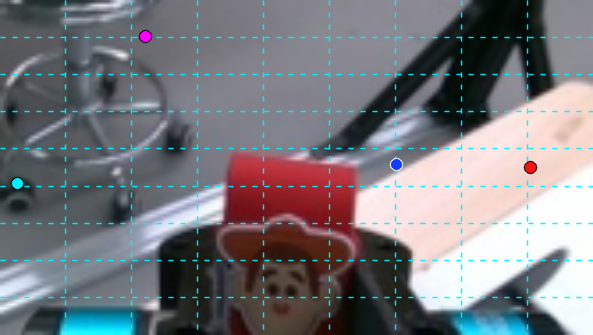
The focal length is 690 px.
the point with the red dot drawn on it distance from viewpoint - 60cm
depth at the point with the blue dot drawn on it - 150cm
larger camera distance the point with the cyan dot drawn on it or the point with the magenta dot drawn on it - The point with the magenta dot drawn on it
